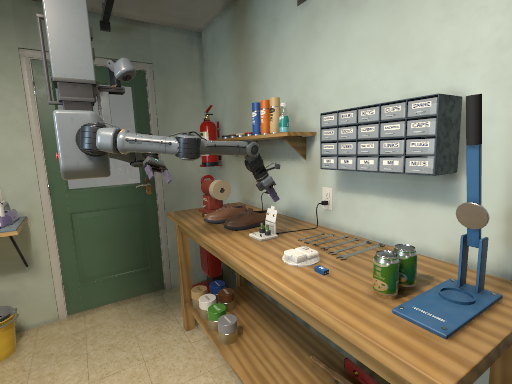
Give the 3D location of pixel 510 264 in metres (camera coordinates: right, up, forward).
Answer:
(0.788, -0.224, 0.892)

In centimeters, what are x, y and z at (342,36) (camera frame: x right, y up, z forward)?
(39.9, 71.7, 133.0)

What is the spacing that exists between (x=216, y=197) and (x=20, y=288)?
167.4 centimetres

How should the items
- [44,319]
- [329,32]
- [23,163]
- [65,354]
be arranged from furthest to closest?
[44,319], [23,163], [65,354], [329,32]

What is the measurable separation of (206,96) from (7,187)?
1.69 meters

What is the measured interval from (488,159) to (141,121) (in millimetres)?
2392

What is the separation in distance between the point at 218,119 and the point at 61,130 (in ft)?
5.11

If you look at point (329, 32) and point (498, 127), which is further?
point (329, 32)

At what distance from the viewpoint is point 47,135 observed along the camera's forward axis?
2157 mm

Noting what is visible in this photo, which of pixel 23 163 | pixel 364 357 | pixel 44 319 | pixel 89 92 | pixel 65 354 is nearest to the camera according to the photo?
pixel 364 357

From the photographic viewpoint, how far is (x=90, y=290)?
2424 millimetres

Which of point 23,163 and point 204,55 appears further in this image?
point 204,55

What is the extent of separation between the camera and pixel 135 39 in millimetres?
2365

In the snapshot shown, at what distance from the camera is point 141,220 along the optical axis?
2.59 m

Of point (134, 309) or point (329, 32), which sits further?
point (134, 309)

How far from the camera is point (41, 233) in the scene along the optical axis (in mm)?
2173

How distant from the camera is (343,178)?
1416 mm

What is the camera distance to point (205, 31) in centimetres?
257.0

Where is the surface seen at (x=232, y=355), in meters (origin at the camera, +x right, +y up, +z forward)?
(-0.125, -0.870, 1.533)

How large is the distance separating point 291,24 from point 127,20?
1.49m

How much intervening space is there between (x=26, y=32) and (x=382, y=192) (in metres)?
2.53

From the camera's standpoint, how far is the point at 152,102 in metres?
2.51

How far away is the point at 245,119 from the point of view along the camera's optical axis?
7.049 ft
